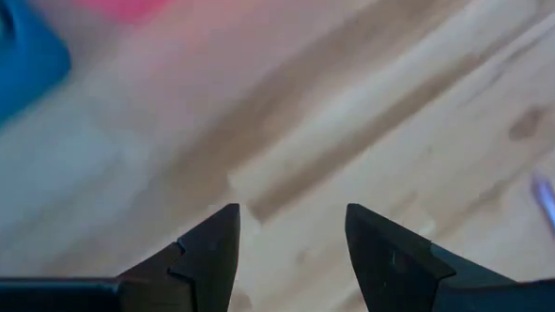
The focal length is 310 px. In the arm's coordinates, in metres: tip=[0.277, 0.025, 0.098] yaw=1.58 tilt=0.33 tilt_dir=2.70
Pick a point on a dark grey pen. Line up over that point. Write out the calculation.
Dark grey pen: at (543, 190)
Where the gripper would land: (262, 185)
Error right in the image ≈ 0.239 m
Error up in the image ≈ -0.010 m
Image right, in the arm's axes = (cos(yaw), sin(yaw)) = (cos(1.58), sin(1.58)) = (-0.009, 1.000)
Image up, in the arm's axes = (-sin(yaw), cos(yaw)) = (-1.000, -0.009)
Move = error right × image right + error up × image up = 0.239 × (-0.009, 1.000) + (-0.010) × (-1.000, -0.009) = (0.008, 0.239) m
Target = tip + move = (0.277, 0.025) + (0.008, 0.239) = (0.285, 0.264) m
Length of the move = √(0.008² + 0.239²) = 0.239 m
Lined up before moving (within 0.02 m)? 0.239 ≥ 0.02, so no
